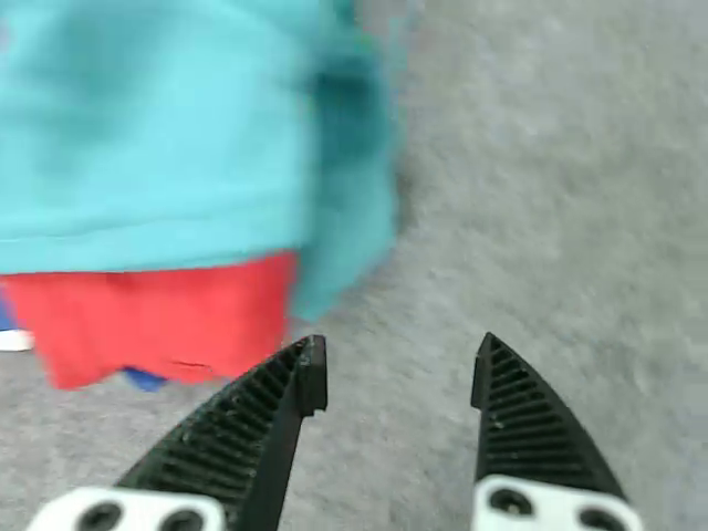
1. Give me the depth of the red shirt at (155, 314). [cm]
15.6 cm.
2. Camera distance of the teal shirt at (166, 122) in cm?
12.5 cm.
3. If I'm looking through this camera, how far away is the surface at (489, 68) in cm?
22.8 cm.
4. Range to the surface at (662, 266) in cm?
24.8 cm.
5. Report the depth value at the surface at (479, 23). [cm]
22.4 cm.
6. how far is it the red shirt at (155, 314) to the teal shirt at (166, 122)
[cm]
6.2 cm.
7. Depth estimate for the surface at (191, 97), please. [cm]
12.6 cm.
8. Which has the larger distance to the camera, the surface at (121, 72) or the surface at (451, 63)?
The surface at (451, 63).
